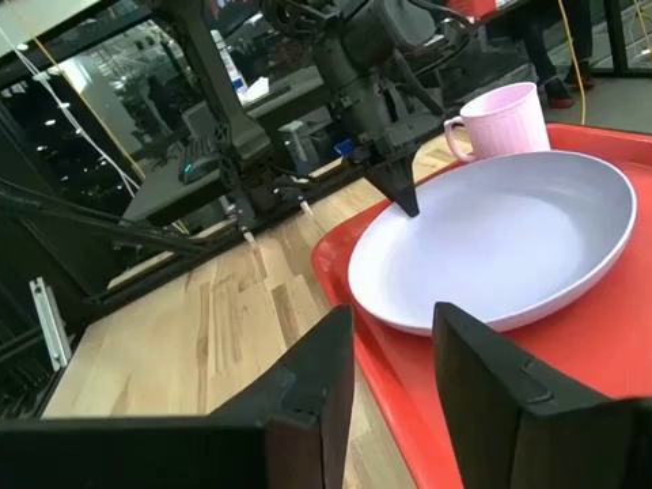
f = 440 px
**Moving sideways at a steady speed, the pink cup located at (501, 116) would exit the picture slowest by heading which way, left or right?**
Left

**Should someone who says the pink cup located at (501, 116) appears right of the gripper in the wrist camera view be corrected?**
No

